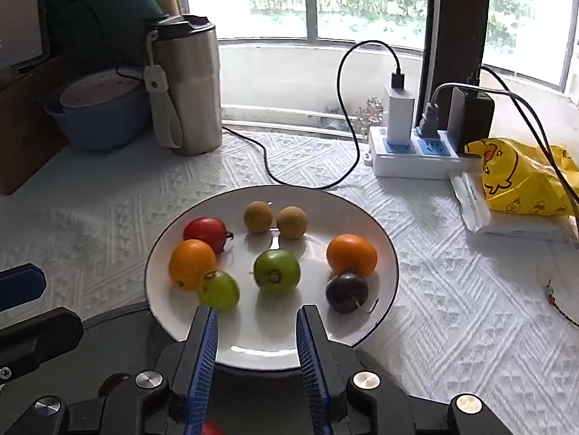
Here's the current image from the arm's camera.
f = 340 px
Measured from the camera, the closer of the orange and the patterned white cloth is the orange.
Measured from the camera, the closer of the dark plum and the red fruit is the dark plum.
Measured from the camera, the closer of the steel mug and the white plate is the white plate.
